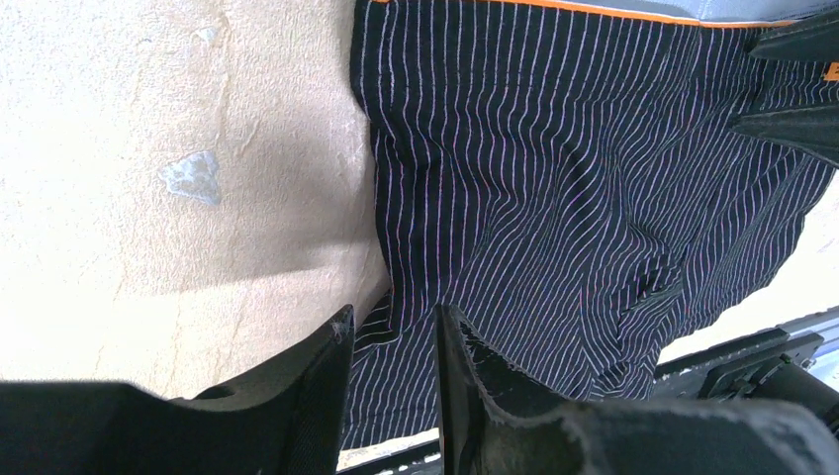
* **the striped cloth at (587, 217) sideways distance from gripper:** Right 8 centimeters
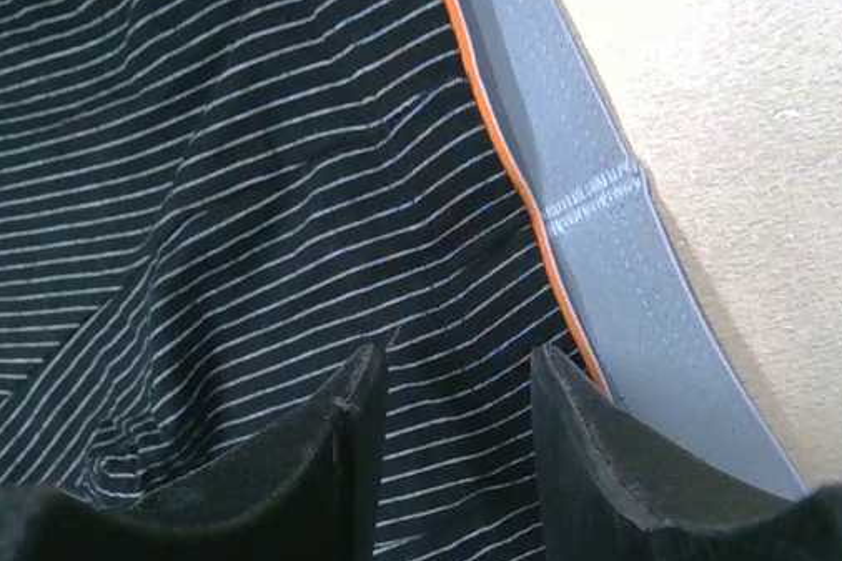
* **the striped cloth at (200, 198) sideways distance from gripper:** Left 6 centimeters
